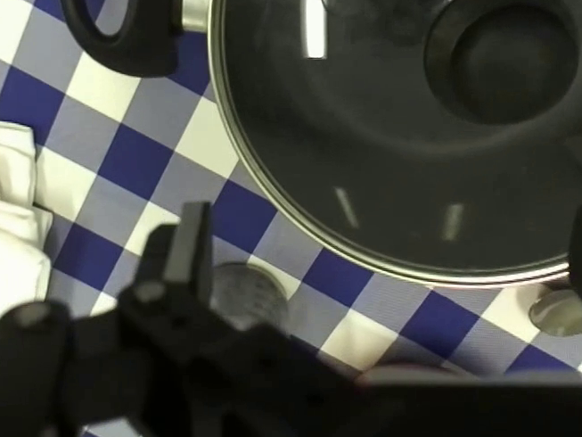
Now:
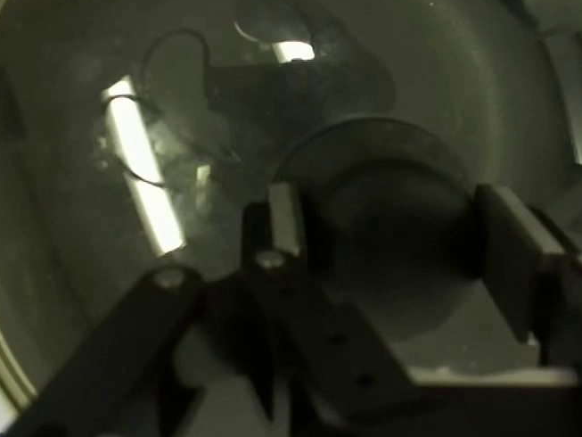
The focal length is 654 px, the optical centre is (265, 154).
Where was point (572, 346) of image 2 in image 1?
on the gripper
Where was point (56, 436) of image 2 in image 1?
on the gripper
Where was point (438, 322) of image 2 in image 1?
[524, 121]
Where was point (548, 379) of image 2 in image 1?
on the gripper
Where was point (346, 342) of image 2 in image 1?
on the gripper
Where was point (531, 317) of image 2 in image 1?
on the gripper
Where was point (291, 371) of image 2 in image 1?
on the gripper
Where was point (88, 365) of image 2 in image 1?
on the gripper
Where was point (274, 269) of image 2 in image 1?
on the gripper
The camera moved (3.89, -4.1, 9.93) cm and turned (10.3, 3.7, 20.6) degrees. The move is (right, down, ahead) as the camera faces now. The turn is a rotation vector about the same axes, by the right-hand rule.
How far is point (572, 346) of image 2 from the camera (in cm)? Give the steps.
Match in image 1: it moves with the camera, so can't triangulate
Depth ≈ 10.9 cm
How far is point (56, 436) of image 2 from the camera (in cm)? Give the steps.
Match in image 1: it moves with the camera, so can't triangulate
Depth ≈ 8.3 cm
